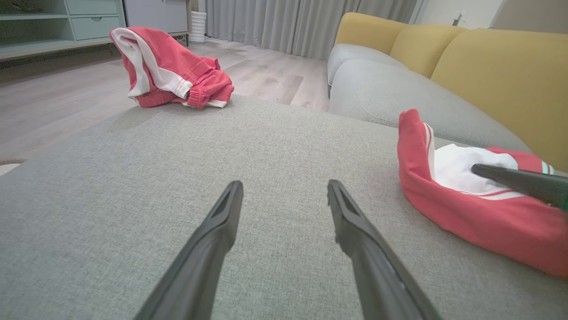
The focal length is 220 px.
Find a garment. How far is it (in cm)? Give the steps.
Position in the image: (174, 77)
Opposite edges: (170, 101), (172, 37)
Size in pixels = √((172 − 170)² + (101 − 37)²) = 64 px
Actual size ≈ 9.9 cm
Depth = focal length × actual size / size in pixels = 220 × 9.9 / 64 = 34.0 cm
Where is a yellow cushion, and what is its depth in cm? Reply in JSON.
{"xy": [423, 40], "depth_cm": 162.3}
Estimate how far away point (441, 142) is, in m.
0.397
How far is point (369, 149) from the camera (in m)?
0.313
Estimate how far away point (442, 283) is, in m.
0.167
